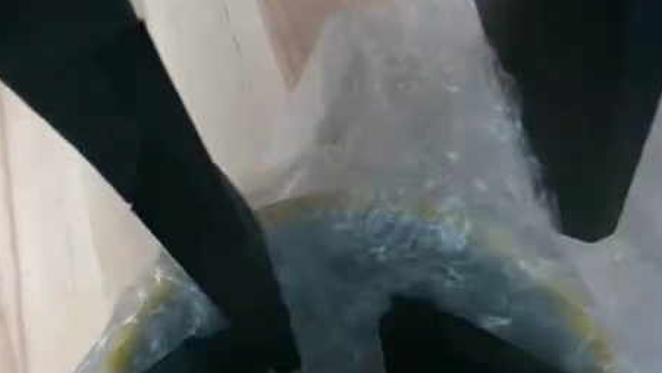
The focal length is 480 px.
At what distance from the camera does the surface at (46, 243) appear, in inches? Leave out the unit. 7.0
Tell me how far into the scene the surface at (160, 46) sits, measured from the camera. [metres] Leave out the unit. 0.191
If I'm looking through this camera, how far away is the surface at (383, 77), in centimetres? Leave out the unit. 18.7
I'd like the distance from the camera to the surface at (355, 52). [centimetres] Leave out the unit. 19.1
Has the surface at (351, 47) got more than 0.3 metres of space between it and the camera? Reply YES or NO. NO
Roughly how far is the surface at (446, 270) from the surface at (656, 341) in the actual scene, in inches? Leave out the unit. 4.7
